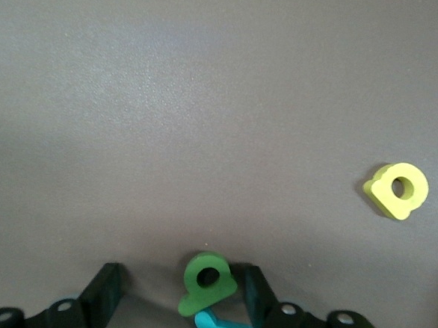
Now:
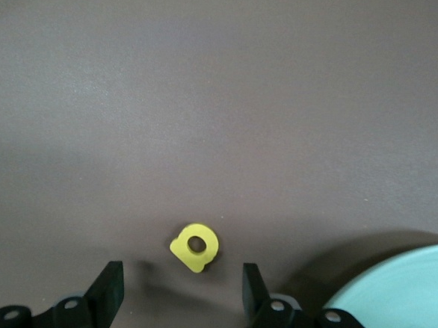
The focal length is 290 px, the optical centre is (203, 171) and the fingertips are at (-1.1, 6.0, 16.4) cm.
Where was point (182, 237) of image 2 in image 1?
[385, 179]
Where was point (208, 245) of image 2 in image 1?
[417, 188]
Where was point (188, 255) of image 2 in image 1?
[393, 199]
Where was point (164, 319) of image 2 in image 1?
[354, 277]
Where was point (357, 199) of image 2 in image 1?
out of view
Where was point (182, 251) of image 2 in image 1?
[385, 195]
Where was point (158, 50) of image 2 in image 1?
out of view
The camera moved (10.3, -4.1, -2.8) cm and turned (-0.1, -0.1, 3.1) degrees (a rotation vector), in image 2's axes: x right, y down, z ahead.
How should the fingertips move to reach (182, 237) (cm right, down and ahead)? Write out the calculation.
Same point in image 1: (385, 179)
Lens distortion: small
Without the rotation = (385, 179) rotated by (0.1, 0.1, -3.1) degrees = (386, 169)
Shift in x = 386 − 182 = 204 px
Pixels from centre = 386 − 203 = 183 px
Depth = (focal length × move right − pixels from centre × move ahead) ÷ shift = (290 × 10.3 − 183 × (-2.8)) ÷ 204 = (2987 − (-512.4)) ÷ 204 = 3499.4 ÷ 204 = 17.2 cm
Right of the camera = (x − centre x) × depth ÷ focal length = (182 − 203) × 17.2 ÷ 290 = -1.2 cm
Down from the camera = (y − centre y) × depth ÷ focal length = (237 − 171) × 17.2 ÷ 290 = 3.9 cm
Offset = (right, down, depth) − fingertips = (-1.2, 3.9, 17.2) − (-1.1, 6.0, 16.4) = (-0.1, -2.1, 0.8) cm
Is that point where the fingertips would close? no
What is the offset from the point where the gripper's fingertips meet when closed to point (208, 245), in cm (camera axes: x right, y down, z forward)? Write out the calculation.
Same point in image 1: (417, 188)
Lens distortion: small
Without the rotation = (417, 188) rotated by (0.1, 0.1, -3.1) degrees = (418, 176)
Shift in x = 418 − 208 = 210 px
Pixels from centre = 418 − 203 = 215 px
Depth = (focal length × move right − pixels from centre × move ahead) ÷ shift = (290 × 10.3 − 215 × (-2.8)) ÷ 210 = (2987 − (-602)) ÷ 210 = 3589 ÷ 210 = 17.1 cm
Right of the camera = (x − centre x) × depth ÷ focal length = (208 − 203) × 17.1 ÷ 290 = 0.3 cm
Down from the camera = (y − centre y) × depth ÷ focal length = (245 − 171) × 17.1 ÷ 290 = 4.4 cm
Offset = (right, down, depth) − fingertips = (0.3, 4.4, 17.1) − (-1.1, 6.0, 16.4) = (1.4, -1.6, 0.7) cm
Is that point where the fingertips would close? maybe
